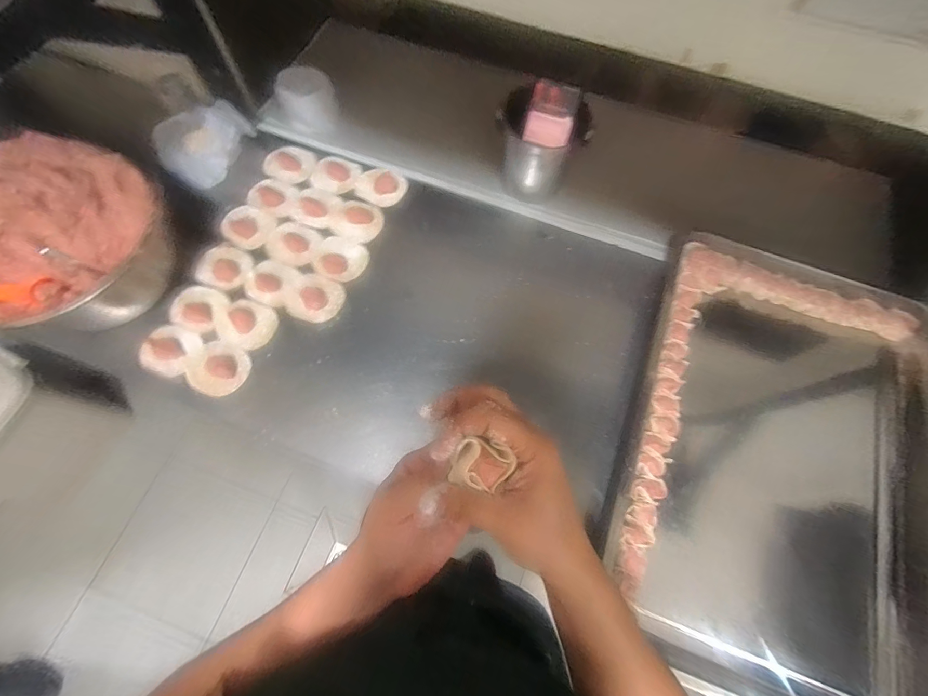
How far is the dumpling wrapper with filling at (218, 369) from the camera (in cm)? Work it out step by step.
Opposite edges: (239, 347), (199, 393)
Physical size ≈ 8.5 cm
Apparent size = √((239 − 199)² + (393 − 347)²) = 61 px
Focal length ≈ 400 px
Depth = focal length × physical size ÷ apparent size = 400 × 8.5 ÷ 61 = 55.7 cm
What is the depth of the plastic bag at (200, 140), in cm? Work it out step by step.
Opposite edges: (152, 132), (249, 132)
Physical size ≈ 15.9 cm
Apparent size = 249 − 152 = 97 px
Depth = focal length × physical size ÷ apparent size = 400 × 15.9 ÷ 97 = 65.6 cm
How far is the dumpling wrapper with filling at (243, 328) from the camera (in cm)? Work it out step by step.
Opposite edges: (221, 313), (274, 335)
Physical size ≈ 8.4 cm
Apparent size = √((274 − 221)² + (335 − 313)²) = 57 px
Depth = focal length × physical size ÷ apparent size = 400 × 8.4 ÷ 57 = 58.9 cm
